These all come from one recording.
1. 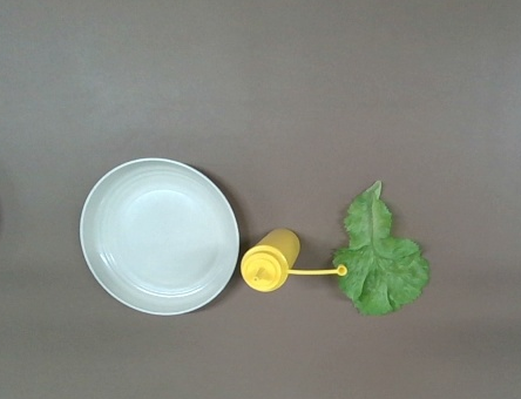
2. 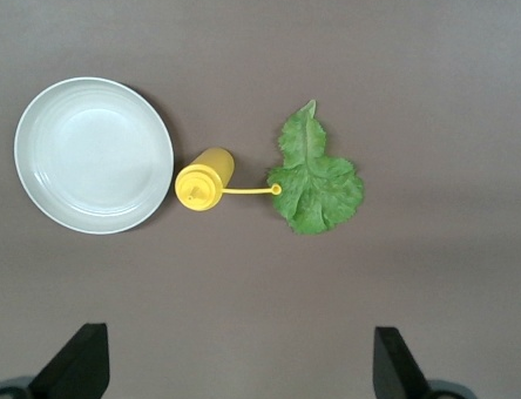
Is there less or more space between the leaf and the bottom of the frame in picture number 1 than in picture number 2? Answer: Less.
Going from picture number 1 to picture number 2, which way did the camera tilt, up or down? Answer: Down.
